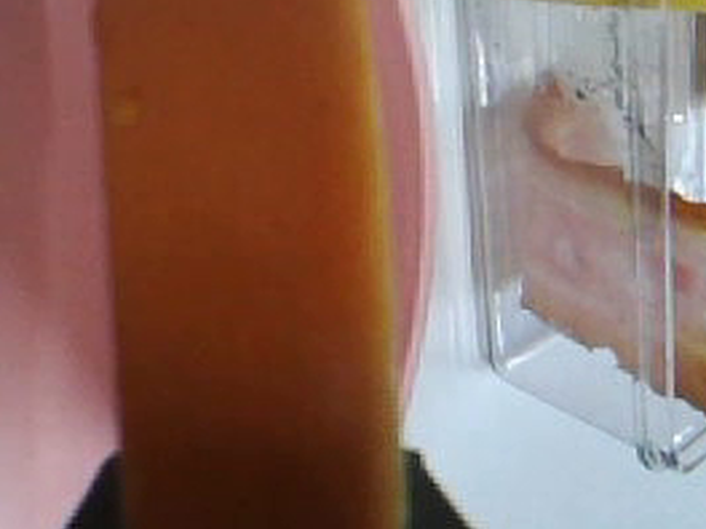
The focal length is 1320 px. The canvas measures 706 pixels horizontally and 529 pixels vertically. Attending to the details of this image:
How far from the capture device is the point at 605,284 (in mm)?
282

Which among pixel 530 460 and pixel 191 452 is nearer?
pixel 191 452

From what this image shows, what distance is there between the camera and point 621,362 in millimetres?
285

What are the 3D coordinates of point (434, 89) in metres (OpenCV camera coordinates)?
(0.018, -0.038, 0.287)

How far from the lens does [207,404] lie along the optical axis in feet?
0.268

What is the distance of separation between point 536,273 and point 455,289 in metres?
0.019

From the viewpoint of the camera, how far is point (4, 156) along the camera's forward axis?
0.664ft

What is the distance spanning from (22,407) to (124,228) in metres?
0.143

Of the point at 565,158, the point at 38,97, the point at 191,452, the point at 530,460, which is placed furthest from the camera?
the point at 530,460

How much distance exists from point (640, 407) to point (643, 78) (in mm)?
72

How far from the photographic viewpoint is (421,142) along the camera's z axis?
23.2cm

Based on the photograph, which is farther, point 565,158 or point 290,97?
point 565,158

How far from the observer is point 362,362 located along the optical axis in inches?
3.31

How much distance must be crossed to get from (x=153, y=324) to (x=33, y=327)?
138 mm

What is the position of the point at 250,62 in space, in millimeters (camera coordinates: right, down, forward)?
(-7, -13, 83)

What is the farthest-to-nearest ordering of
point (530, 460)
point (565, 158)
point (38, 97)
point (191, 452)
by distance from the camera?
1. point (530, 460)
2. point (565, 158)
3. point (38, 97)
4. point (191, 452)

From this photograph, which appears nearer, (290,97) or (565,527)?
(290,97)

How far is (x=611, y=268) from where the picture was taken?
0.280m

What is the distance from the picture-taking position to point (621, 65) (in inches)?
10.20

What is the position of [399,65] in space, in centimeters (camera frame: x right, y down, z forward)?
(0.8, -3.4, 22.4)

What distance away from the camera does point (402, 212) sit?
23.9 cm
